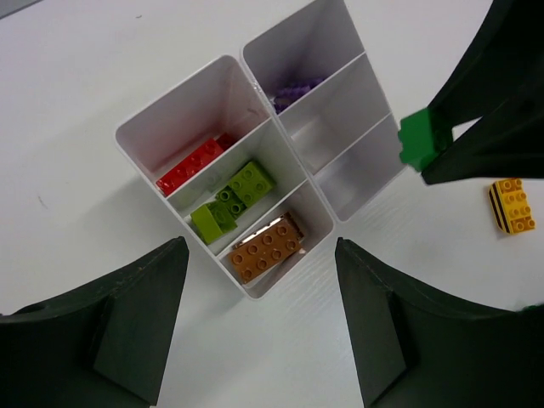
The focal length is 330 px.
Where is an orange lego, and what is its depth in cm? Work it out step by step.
Location: (265, 246)
Edge pixels: (234, 270), (299, 230)
Size in the image = √((299 - 234)² + (270 - 230)²) = 76 px
Actual size ≈ 7.2 cm
Distance = focal length · actual size / size in the image = 330 · 7.2 / 76 = 31.3 cm
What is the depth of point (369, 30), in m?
0.400
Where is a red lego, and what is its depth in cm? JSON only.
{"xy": [194, 164], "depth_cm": 28.9}
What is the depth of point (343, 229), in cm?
35.2
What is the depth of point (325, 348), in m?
0.327
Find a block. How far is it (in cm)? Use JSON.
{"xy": [252, 182], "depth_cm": 31.1}
